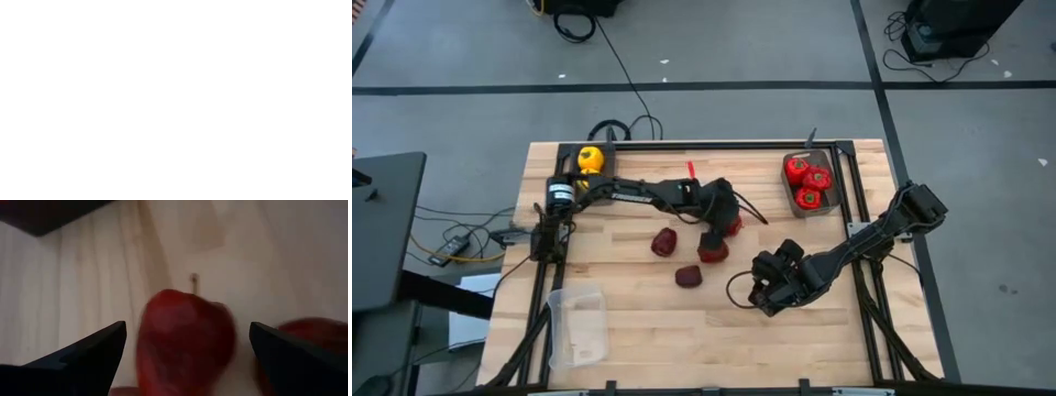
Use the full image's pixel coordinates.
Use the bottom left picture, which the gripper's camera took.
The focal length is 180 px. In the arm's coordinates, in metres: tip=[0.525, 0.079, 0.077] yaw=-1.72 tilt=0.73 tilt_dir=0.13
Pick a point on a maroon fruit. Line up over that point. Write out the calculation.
Maroon fruit: at (185, 342)
Spot straight below the gripper: (191, 330)
Error right in the image ≈ -0.004 m
Error up in the image ≈ -0.008 m
Image right, in the arm's axes = (cos(yaw), sin(yaw)) = (cos(-1.72), sin(-1.72)) = (-0.149, -0.989)
Image up, in the arm's axes = (-sin(yaw), cos(yaw)) = (0.989, -0.149)
Move = error right × image right + error up × image up = -0.004 × (-0.149, -0.989) + (-0.008) × (0.989, -0.149) = (-0.007, 0.005) m
New position = tip + move = (0.525, 0.079) + (-0.007, 0.005) = (0.518, 0.084) m
Length of the move = √((-0.007)² + 0.005²) = 0.009 m
Lined up before the move (within 0.02 m)? 0.009 < 0.02, so yes
